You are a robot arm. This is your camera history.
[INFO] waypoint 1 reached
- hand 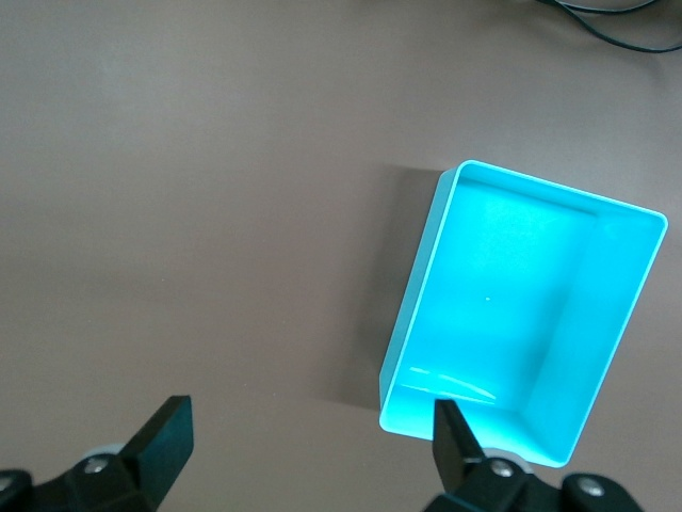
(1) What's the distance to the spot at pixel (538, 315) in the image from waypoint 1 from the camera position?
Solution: From where the picture was taken, the spot at pixel (538, 315) in the image from waypoint 1 is about 56.3 cm away.
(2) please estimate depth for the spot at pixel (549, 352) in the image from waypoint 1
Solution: From the look of it, the spot at pixel (549, 352) in the image from waypoint 1 is 56.9 cm from the camera.
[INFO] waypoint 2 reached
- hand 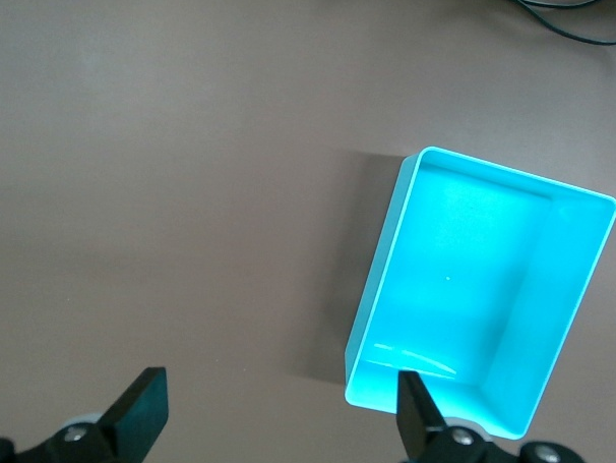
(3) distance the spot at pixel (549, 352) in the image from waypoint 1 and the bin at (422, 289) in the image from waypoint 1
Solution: The spot at pixel (549, 352) in the image from waypoint 1 and the bin at (422, 289) in the image from waypoint 1 sit about 25.2 cm from each other.
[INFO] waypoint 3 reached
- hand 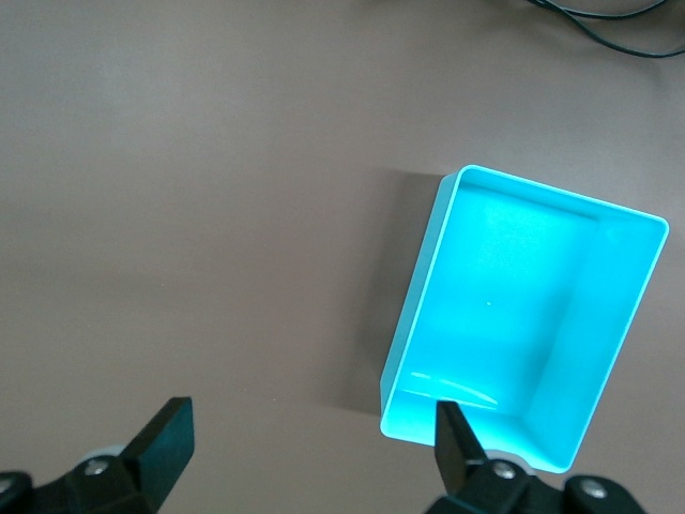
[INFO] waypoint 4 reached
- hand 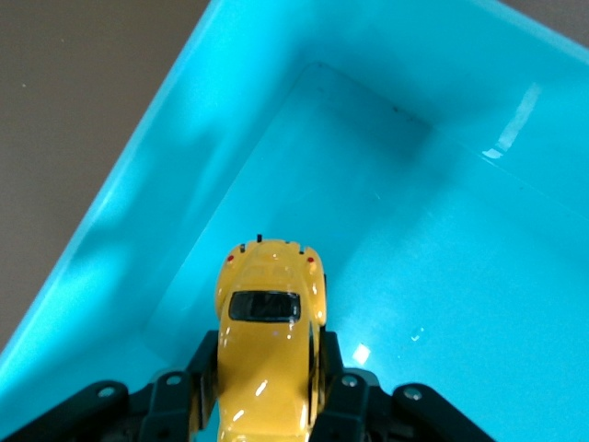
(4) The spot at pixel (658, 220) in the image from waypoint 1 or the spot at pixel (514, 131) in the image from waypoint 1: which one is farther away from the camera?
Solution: Comparing the spot at pixel (658, 220) in the image from waypoint 1 with the spot at pixel (514, 131) in the image from waypoint 1, the object at greater depth is the spot at pixel (514, 131) in the image from waypoint 1.
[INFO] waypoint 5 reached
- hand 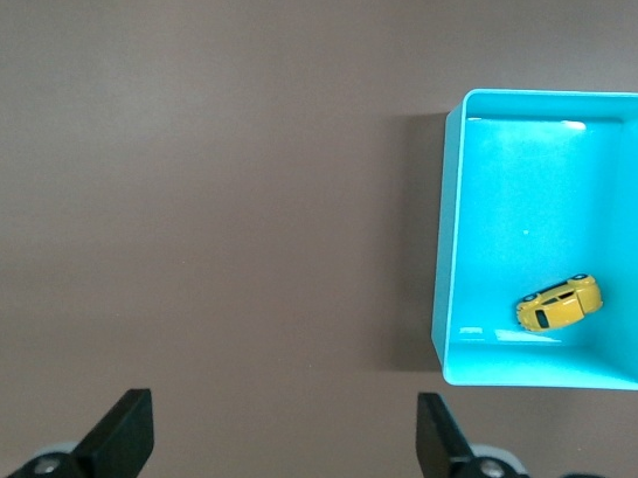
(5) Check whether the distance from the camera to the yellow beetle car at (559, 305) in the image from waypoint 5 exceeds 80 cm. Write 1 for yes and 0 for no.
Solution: 0
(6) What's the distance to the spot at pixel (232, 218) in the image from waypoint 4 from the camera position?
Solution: The spot at pixel (232, 218) in the image from waypoint 4 appears at a camera distance of 23.0 cm.
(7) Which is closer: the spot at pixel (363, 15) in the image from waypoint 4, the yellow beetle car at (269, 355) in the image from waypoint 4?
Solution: Checking the spot at pixel (363, 15) in the image from waypoint 4 against the yellow beetle car at (269, 355) in the image from waypoint 4, the one with less depth is the yellow beetle car at (269, 355) in the image from waypoint 4.
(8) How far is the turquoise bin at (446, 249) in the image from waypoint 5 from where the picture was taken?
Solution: The depth of the turquoise bin at (446, 249) in the image from waypoint 5 is 51.1 cm.
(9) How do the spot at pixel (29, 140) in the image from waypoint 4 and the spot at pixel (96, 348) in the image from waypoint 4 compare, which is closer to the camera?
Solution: In the depth comparison of the spot at pixel (29, 140) in the image from waypoint 4 and the spot at pixel (96, 348) in the image from waypoint 4, the closer one is the spot at pixel (96, 348) in the image from waypoint 4.
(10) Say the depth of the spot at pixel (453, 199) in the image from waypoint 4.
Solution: The distance between the lens and the spot at pixel (453, 199) in the image from waypoint 4 is 21.2 cm.
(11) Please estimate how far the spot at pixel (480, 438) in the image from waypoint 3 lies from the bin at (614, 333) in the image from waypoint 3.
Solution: The straight-line distance between the spot at pixel (480, 438) in the image from waypoint 3 and the bin at (614, 333) in the image from waypoint 3 is 20.3 cm.
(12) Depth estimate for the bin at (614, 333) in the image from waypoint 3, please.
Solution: The camera sees the bin at (614, 333) in the image from waypoint 3 at a depth of 47.1 cm.
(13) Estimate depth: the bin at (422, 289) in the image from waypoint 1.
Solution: From the lens, the bin at (422, 289) in the image from waypoint 1 is about 45.1 cm away.
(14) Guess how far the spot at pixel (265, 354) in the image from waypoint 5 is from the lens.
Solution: The spot at pixel (265, 354) in the image from waypoint 5 sits 60.9 cm from the camera.
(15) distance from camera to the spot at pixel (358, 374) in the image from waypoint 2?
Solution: The z-distance from the camera to the spot at pixel (358, 374) in the image from waypoint 2 is 54.3 cm.
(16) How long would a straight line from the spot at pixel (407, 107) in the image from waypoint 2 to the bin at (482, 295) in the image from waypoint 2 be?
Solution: The estimated distance from the bin at (482, 295) in the image from waypoint 2 to the spot at pixel (407, 107) in the image from waypoint 2 is 28.6 cm.
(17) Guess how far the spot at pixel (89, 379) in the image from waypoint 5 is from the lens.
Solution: Measured from the camera, the spot at pixel (89, 379) in the image from waypoint 5 is 61.7 cm away.
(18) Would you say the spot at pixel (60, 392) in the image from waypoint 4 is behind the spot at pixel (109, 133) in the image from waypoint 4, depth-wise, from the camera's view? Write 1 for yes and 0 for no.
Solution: 0
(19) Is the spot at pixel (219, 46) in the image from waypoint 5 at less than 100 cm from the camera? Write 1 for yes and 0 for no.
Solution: 1
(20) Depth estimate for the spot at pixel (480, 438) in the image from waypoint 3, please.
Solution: The distance from the camera to the spot at pixel (480, 438) in the image from waypoint 3 is 51.5 cm.
